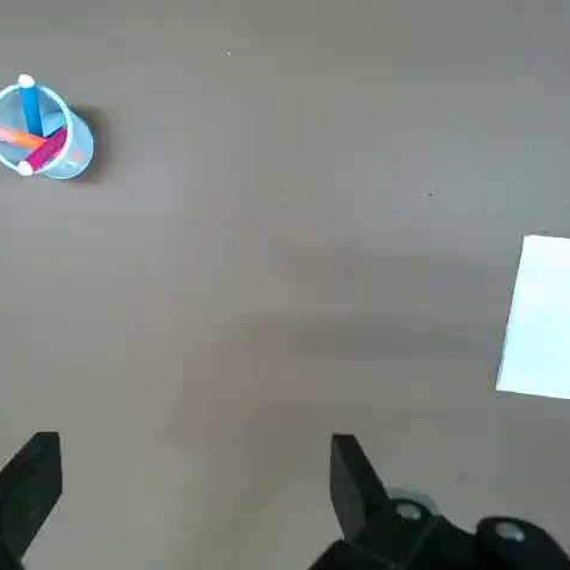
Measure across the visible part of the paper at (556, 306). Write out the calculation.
Actual span: about 21.1 cm
Endpoints: (548, 395), (563, 239)
Span in the image = sqrt((563 - 548)^2 + (395 - 239)^2) = 157 px
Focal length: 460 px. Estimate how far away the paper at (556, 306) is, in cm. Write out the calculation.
Distance = focal length * actual span / span in the image = 460 * 21.1 / 157 = 61.8 cm
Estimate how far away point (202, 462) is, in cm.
64.3
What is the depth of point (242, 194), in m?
0.58
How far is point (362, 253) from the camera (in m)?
0.59
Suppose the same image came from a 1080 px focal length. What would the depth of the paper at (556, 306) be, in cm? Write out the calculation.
Distance = focal length * actual span / span in the image = 1080 * 21.1 / 157 = 145.1 cm
